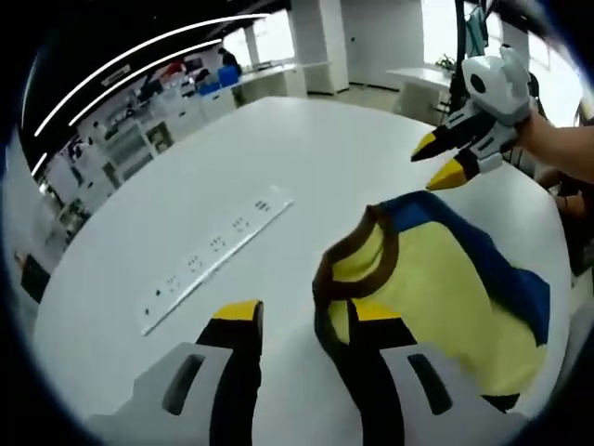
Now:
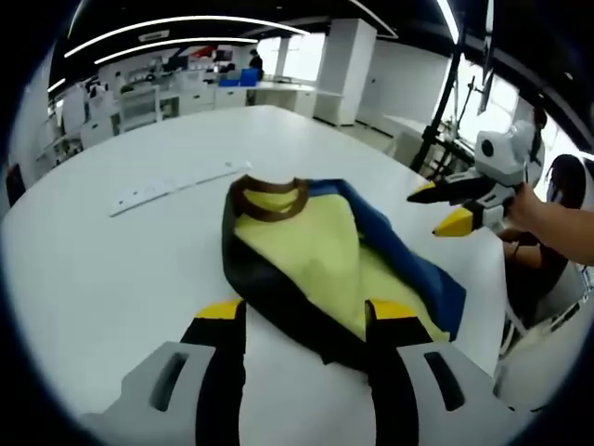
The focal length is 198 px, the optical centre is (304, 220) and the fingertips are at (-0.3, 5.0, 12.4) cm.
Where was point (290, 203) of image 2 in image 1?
[379, 249]
